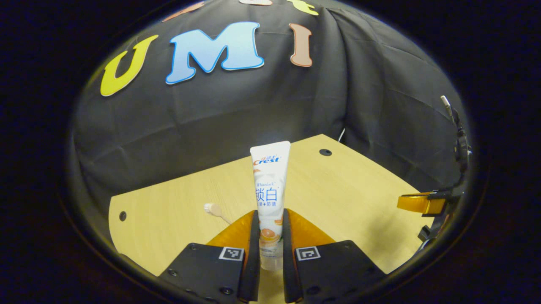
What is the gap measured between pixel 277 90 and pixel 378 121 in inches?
23.94

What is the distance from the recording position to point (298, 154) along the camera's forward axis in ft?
1.938

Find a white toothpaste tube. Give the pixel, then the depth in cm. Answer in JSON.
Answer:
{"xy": [270, 177], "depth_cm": 12.2}

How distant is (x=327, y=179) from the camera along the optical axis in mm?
446

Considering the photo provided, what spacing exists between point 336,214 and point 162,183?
25.93 inches

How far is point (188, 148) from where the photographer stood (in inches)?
18.17

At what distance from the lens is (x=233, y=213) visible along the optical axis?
12.88 inches

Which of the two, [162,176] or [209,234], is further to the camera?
[162,176]

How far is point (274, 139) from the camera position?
0.625 metres

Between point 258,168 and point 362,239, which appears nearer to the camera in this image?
point 258,168

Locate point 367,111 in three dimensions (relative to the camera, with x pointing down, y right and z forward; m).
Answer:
(-0.296, 0.586, 0.625)

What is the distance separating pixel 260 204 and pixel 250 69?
52.5cm

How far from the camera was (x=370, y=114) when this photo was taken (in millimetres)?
615

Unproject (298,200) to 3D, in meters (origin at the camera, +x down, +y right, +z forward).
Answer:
(0.155, 0.082, 0.375)

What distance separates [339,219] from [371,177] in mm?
273

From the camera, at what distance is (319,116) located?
69.2 cm

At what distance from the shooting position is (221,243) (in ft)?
0.241
